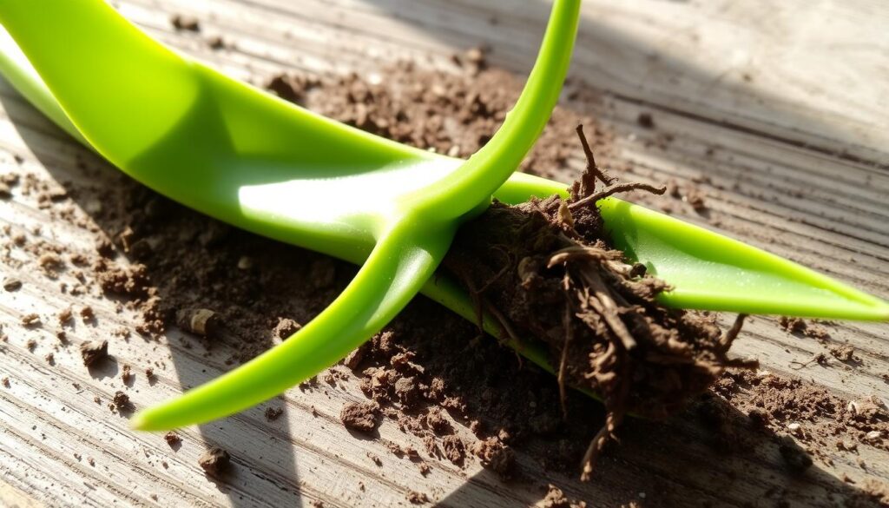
Tell me how far into the scene the brown root near (591, 304) sits, measured from the camera. (Unit: m)
0.201

From this photo, how wide is the brown root near (591, 304), in m?
0.037

